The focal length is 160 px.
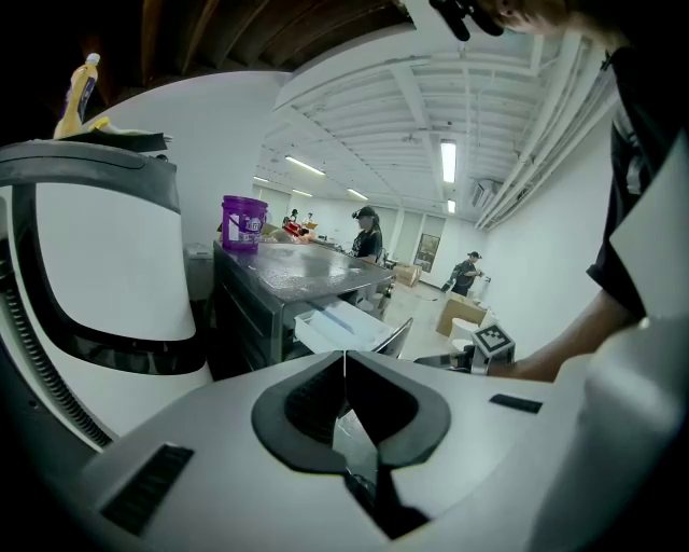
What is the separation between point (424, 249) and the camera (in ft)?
15.512

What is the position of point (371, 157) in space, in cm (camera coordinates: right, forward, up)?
(60.0, 303.2, 250.6)

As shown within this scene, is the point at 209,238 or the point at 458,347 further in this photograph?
the point at 458,347

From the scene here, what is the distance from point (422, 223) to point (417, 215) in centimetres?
32.0

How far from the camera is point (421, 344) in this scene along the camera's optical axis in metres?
2.159

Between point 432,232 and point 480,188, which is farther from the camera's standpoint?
point 432,232

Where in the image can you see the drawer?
[342, 322]

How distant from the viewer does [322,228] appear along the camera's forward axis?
5.307 meters

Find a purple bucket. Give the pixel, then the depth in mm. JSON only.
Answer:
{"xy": [244, 221], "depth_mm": 474}

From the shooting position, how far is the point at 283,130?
2362 mm

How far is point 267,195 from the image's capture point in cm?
496.1

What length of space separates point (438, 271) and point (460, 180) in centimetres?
274.2

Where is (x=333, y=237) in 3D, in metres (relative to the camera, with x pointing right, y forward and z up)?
(-0.354, 5.255, 1.214)

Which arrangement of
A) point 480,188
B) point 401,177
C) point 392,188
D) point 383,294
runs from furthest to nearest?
1. point 392,188
2. point 401,177
3. point 480,188
4. point 383,294

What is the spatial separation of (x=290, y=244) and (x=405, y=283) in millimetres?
4703

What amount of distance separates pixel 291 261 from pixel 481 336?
1.709 feet

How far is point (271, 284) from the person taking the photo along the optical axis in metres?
0.307

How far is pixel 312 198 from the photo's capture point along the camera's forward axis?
523.4 centimetres

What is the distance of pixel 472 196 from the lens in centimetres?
318.2
